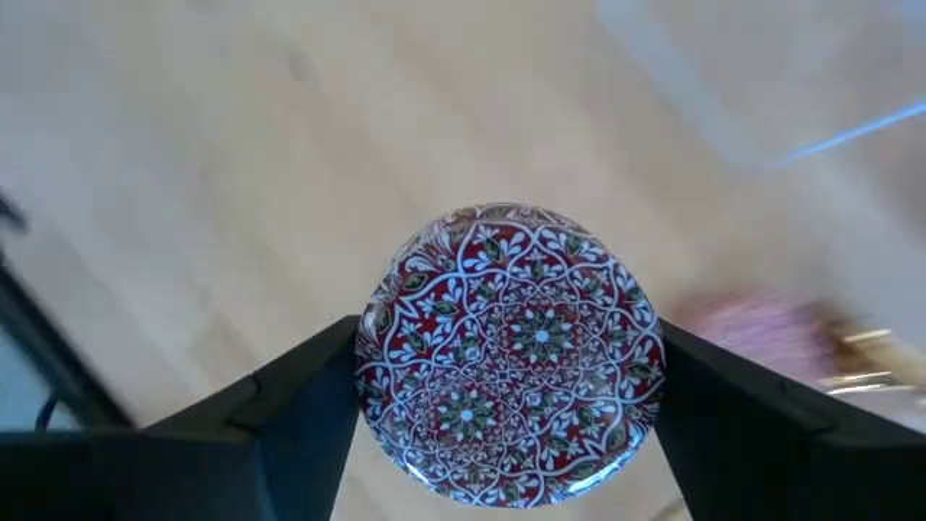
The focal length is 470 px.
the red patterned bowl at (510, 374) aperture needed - 5.9 cm
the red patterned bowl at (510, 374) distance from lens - 8.8 cm
